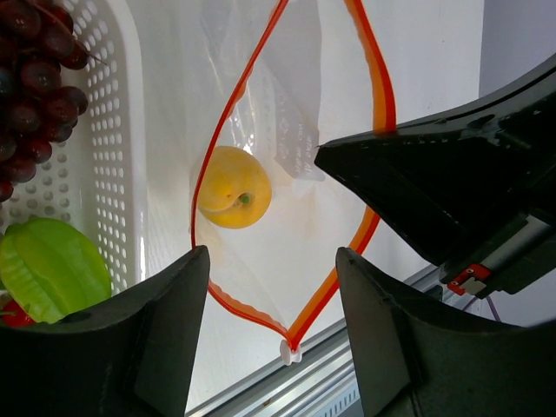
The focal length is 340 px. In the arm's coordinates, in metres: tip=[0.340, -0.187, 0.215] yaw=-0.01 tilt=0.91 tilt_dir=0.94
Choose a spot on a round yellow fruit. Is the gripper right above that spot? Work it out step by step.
Round yellow fruit: pixel (233, 199)
Spot straight below the gripper: (142, 201)
Offset right in the picture ≈ 0.062 m
Offset up in the picture ≈ 0.005 m
Picture right, in the arm's axes = (cos(yaw), sin(yaw)) = (cos(-0.01), sin(-0.01)) = (1.000, -0.010)
Picture up, in the arm's axes = (-sin(yaw), cos(yaw)) = (0.010, 1.000)
Move = offset right × picture right + offset up × picture up = 0.062 × (1.000, -0.010) + 0.005 × (0.010, 1.000) = (0.062, 0.004) m
Target = tip + move = (0.340, -0.187) + (0.062, 0.004) = (0.402, -0.183) m
Distance to move = √(0.062² + 0.004²) = 0.062 m
Lined up (within 0.02 m)? 0.062 ≥ 0.02, so no
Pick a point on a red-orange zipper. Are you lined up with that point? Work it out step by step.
Red-orange zipper: pixel (375, 78)
Spot straight below the gripper: (142, 201)
Offset right in the picture ≈ 0.041 m
Offset up in the picture ≈ 0.077 m
Picture right, in the arm's axes = (cos(yaw), sin(yaw)) = (cos(-0.01), sin(-0.01)) = (1.000, -0.010)
Picture up, in the arm's axes = (-sin(yaw), cos(yaw)) = (0.010, 1.000)
Move = offset right × picture right + offset up × picture up = 0.041 × (1.000, -0.010) + 0.077 × (0.010, 1.000) = (0.042, 0.077) m
Target = tip + move = (0.340, -0.187) + (0.042, 0.077) = (0.382, -0.110) m
Distance to move = √(0.042² + 0.077²) = 0.088 m
Lined up (within 0.02 m)? 0.088 ≥ 0.02, so no
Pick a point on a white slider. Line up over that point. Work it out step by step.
White slider: pixel (288, 351)
Spot straight below the gripper: (142, 201)
Offset right in the picture ≈ 0.036 m
Offset up in the picture ≈ -0.076 m
Picture right, in the arm's axes = (cos(yaw), sin(yaw)) = (cos(-0.01), sin(-0.01)) = (1.000, -0.010)
Picture up, in the arm's axes = (-sin(yaw), cos(yaw)) = (0.010, 1.000)
Move = offset right × picture right + offset up × picture up = 0.036 × (1.000, -0.010) + (-0.076) × (0.010, 1.000) = (0.035, -0.076) m
Target = tip + move = (0.340, -0.187) + (0.035, -0.076) = (0.375, -0.263) m
Distance to move = √(0.035² + (-0.076)²) = 0.084 m
Already lined up (within 0.02 m)? 0.084 ≥ 0.02, so no
